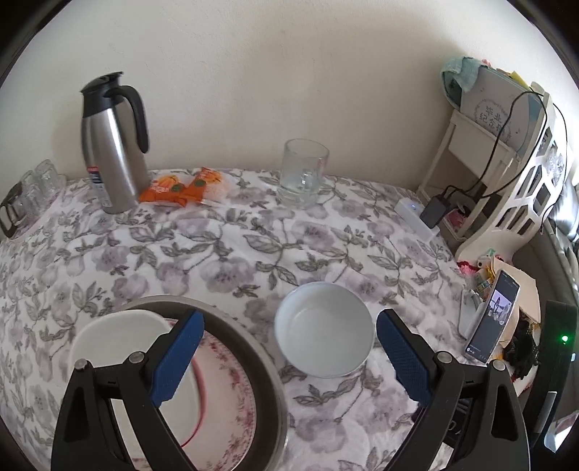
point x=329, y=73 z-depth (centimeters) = 36.3
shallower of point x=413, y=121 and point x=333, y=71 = point x=333, y=71
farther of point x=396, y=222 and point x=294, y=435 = point x=396, y=222
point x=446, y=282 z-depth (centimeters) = 36.0
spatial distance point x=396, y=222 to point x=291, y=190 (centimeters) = 24.4
